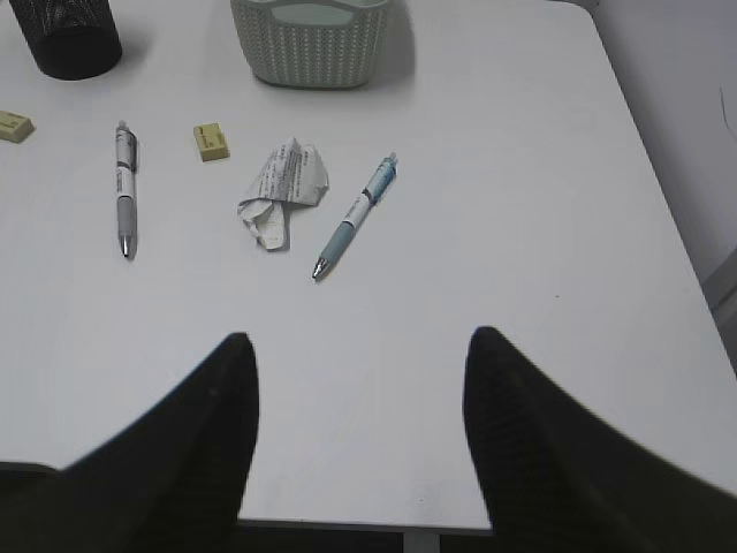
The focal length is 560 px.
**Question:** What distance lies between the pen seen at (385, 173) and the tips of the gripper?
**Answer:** The pen seen at (385, 173) is 0.357 m away.

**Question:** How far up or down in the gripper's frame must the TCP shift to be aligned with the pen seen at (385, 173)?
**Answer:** It's 0.058 m down in the gripper's frame.

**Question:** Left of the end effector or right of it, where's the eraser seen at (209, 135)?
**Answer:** My answer: left.

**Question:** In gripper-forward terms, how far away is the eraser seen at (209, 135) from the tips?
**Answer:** About 0.377 m.

